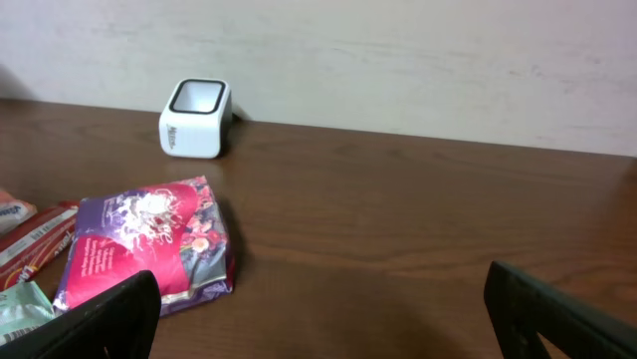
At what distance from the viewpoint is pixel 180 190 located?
31.3cm

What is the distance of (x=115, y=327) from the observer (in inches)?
2.99

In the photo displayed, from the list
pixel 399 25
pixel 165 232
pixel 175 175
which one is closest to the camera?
pixel 165 232

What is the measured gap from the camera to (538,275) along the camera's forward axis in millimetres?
331

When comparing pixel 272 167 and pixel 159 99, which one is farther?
pixel 159 99

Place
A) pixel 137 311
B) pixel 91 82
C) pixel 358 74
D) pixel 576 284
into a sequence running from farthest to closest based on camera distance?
pixel 91 82 → pixel 358 74 → pixel 576 284 → pixel 137 311

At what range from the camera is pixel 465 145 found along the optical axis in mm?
597

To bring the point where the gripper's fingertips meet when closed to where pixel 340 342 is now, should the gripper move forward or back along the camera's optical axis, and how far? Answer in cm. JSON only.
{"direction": "forward", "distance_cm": 16.0}

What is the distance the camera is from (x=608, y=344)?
5.7 centimetres

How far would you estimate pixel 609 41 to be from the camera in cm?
50.8

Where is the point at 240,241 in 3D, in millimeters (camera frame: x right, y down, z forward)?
(-80, 68, 343)

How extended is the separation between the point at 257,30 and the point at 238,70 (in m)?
0.077

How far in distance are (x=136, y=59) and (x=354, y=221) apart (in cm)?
49.4

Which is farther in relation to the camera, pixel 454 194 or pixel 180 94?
pixel 180 94

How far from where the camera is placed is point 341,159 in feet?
1.695

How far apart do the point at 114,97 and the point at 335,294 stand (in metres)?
0.583

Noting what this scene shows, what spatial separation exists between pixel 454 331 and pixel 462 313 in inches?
0.89

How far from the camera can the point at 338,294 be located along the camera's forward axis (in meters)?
0.294

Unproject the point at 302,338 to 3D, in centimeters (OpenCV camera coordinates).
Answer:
(-1.1, 12.7, 25.5)

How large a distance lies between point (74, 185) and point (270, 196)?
0.250 metres

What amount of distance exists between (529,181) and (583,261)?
0.172 metres

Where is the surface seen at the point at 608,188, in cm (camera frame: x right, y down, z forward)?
(45.6, 1.7, 49.7)

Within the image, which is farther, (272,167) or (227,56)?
(227,56)

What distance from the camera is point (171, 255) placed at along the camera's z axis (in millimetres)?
246

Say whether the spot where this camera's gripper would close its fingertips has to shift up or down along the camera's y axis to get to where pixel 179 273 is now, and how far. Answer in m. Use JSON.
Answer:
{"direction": "down", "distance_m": 0.037}

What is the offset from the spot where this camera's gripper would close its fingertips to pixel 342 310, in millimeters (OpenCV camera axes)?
(24, 80, 185)

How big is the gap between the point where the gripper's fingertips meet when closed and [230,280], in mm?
204
